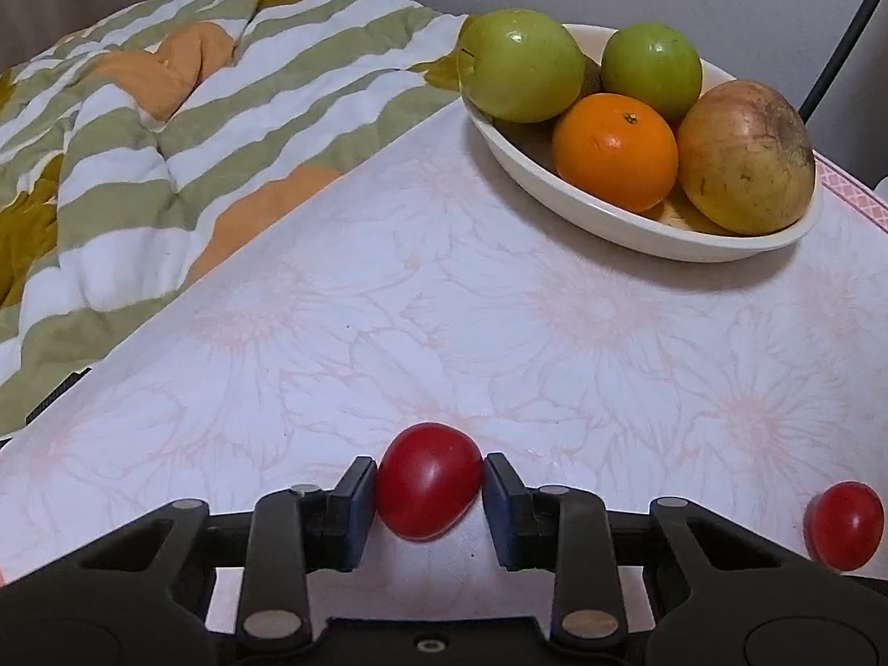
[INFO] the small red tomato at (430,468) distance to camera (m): 0.148
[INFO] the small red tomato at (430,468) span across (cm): 2.9
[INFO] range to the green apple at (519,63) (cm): 19.3
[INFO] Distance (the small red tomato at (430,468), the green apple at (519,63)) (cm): 15.8
